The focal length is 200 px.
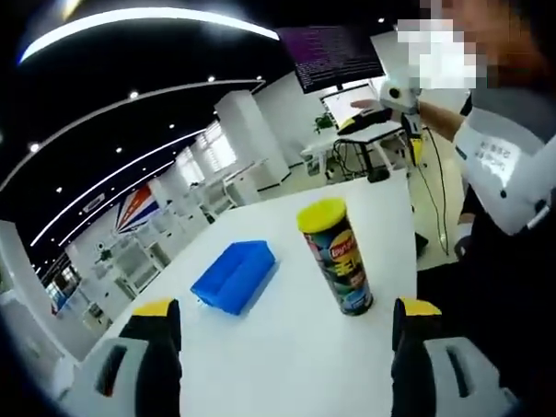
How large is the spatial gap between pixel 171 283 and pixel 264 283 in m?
0.550

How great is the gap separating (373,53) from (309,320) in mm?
1310

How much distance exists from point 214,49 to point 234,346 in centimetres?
353.4

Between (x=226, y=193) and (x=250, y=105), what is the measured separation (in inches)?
104.82

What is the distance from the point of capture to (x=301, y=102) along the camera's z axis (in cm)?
453.3

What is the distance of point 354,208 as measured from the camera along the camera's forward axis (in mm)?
625

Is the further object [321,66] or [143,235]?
[143,235]

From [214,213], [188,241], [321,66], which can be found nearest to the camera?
[321,66]

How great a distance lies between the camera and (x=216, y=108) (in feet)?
14.570

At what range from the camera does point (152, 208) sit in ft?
19.217

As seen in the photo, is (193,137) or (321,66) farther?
(193,137)

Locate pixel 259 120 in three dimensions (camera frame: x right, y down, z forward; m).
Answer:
(-0.487, -2.195, 4.486)

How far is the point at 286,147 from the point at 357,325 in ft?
17.593

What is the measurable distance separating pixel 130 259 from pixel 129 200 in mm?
4989

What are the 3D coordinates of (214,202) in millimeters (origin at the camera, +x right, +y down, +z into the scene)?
(-978, -100, 2910)

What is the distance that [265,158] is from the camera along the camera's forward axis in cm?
444.8

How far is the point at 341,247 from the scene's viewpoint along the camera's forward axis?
0.235 meters

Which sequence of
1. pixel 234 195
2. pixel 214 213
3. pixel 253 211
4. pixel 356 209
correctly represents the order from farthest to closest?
pixel 234 195 → pixel 214 213 → pixel 253 211 → pixel 356 209

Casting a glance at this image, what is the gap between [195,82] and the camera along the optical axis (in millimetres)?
2829

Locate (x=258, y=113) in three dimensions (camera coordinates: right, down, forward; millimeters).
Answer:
(-521, -2394, 4502)

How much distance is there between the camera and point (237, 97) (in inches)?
161.57

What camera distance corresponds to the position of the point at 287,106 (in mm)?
4727

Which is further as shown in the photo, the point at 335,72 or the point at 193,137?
the point at 193,137
